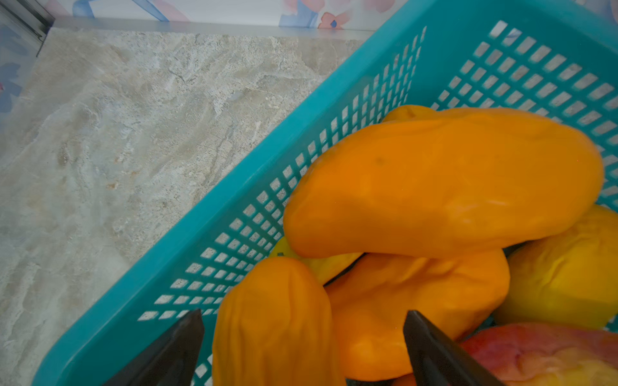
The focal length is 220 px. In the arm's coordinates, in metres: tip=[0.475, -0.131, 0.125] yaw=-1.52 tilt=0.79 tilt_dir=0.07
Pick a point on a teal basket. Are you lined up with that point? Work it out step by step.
Teal basket: at (529, 55)
Spot straight below the gripper: (304, 316)
Error right in the picture ~ 0.158 m
Error up in the picture ~ 0.152 m
Picture right, in the arm's axes = (cos(yaw), sin(yaw)) = (cos(-1.52), sin(-1.52)) = (0.051, -0.999)
Picture up, in the arm's axes = (-sin(yaw), cos(yaw)) = (0.999, 0.051)
Move = error right * picture right + error up * picture up = 0.158 * (0.051, -0.999) + 0.152 * (0.999, 0.051) = (0.160, -0.150) m
Goal = tip + move = (0.475, -0.131) + (0.160, -0.150) = (0.635, -0.281) m
Distance to move = sqrt(0.160**2 + (-0.150)**2) = 0.219 m
Lined up (within 0.02 m)? 0.219 >= 0.02, so no
